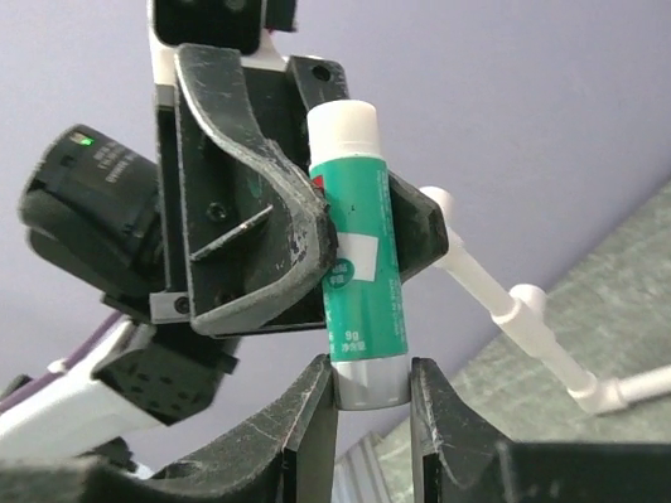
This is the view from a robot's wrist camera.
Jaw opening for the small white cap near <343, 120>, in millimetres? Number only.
17
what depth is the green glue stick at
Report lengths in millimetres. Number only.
129
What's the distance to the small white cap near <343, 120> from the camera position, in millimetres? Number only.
133
